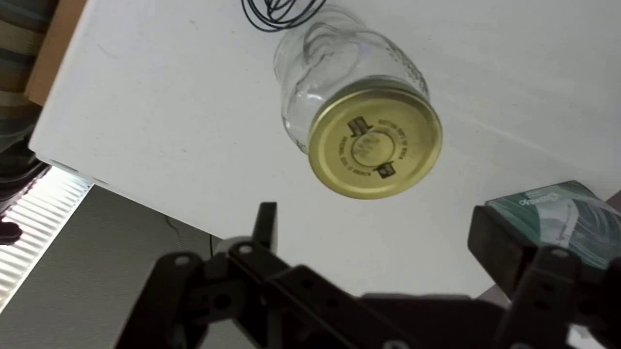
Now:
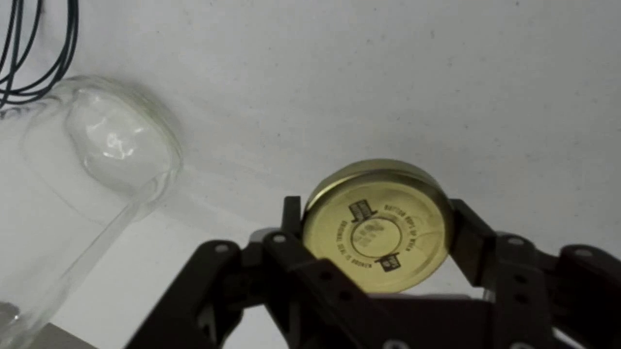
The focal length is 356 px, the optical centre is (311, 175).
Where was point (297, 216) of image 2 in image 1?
on the gripper
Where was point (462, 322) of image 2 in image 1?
on the gripper
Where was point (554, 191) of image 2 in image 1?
[569, 77]
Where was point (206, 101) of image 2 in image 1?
[386, 30]
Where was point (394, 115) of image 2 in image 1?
[496, 35]
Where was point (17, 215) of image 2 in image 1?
[210, 132]
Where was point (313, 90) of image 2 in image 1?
[454, 21]
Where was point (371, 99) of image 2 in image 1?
[486, 26]
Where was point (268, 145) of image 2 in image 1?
[418, 60]
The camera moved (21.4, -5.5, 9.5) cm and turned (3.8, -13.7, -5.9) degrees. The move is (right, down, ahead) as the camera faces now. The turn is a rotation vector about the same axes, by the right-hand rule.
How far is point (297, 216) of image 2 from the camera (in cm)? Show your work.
In image 1: it moves with the camera, so can't triangulate
Depth ≈ 13.9 cm
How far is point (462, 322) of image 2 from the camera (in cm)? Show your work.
In image 1: it moves with the camera, so can't triangulate
Depth ≈ 8.8 cm
